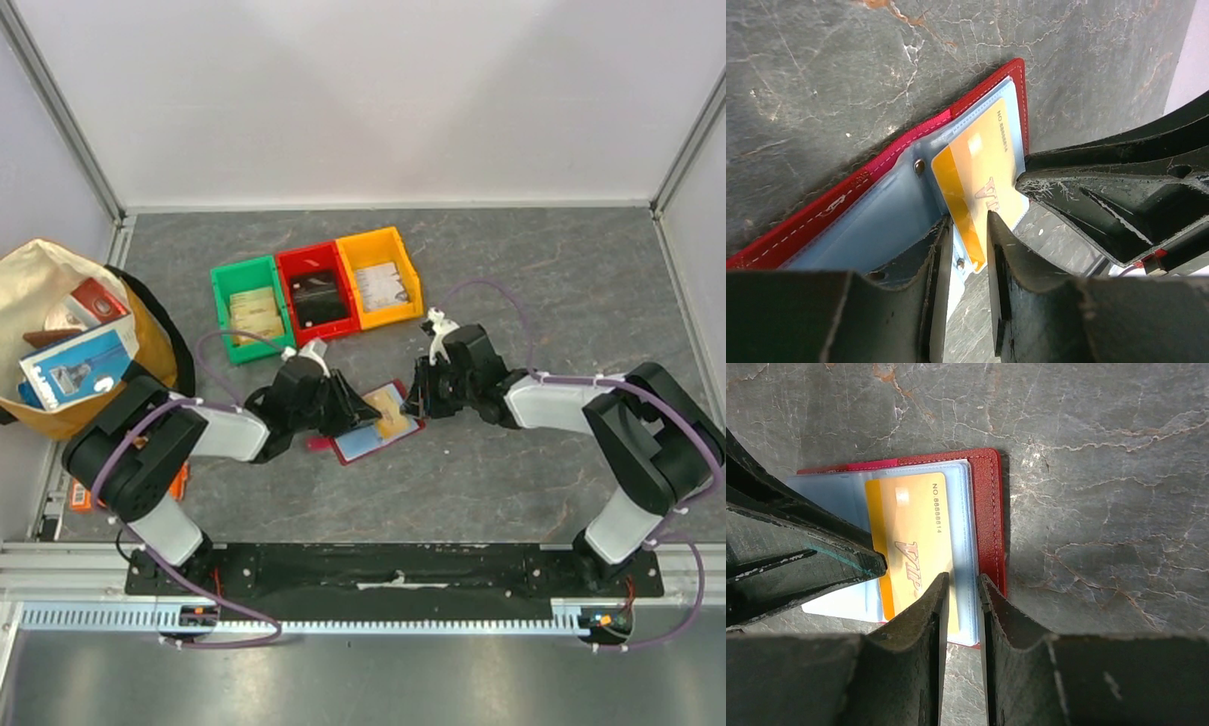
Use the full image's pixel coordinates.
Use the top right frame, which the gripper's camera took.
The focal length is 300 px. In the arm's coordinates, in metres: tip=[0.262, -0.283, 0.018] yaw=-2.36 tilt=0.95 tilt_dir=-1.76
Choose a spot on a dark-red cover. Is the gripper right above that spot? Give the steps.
Dark-red cover: at (817, 218)
Spot straight below the gripper: (967, 220)
Error right in the image ≈ -0.067 m
Error up in the image ≈ 0.027 m
Image right, in the arm's axes = (cos(yaw), sin(yaw)) = (cos(-2.36), sin(-2.36)) = (-0.710, -0.704)
Image up, in the arm's axes = (-sin(yaw), cos(yaw)) = (0.704, -0.710)
Move = error right × image right + error up × image up = -0.067 × (-0.710, -0.704) + 0.027 × (0.704, -0.710) = (0.067, 0.028) m
New position = tip + move = (0.262, -0.283) + (0.067, 0.028) = (0.329, -0.255) m
Distance to move = √(0.067² + 0.028²) = 0.073 m
Lined up (within 0.02 m)? 0.073 ≥ 0.02, so no
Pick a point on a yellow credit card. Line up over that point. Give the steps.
Yellow credit card: at (982, 154)
Spot straight below the gripper: (967, 220)
Error right in the image ≈ 0.010 m
Error up in the image ≈ 0.032 m
Image right, in the arm's axes = (cos(yaw), sin(yaw)) = (cos(-2.36), sin(-2.36)) = (-0.710, -0.704)
Image up, in the arm's axes = (-sin(yaw), cos(yaw)) = (0.704, -0.710)
Move = error right × image right + error up × image up = 0.010 × (-0.710, -0.704) + 0.032 × (0.704, -0.710) = (0.015, -0.030) m
New position = tip + move = (0.262, -0.283) + (0.015, -0.030) = (0.277, -0.313) m
Distance to move = √(0.015² + (-0.030)²) = 0.034 m
Lined up before the move (within 0.02 m)? 0.034 ≥ 0.02, so no
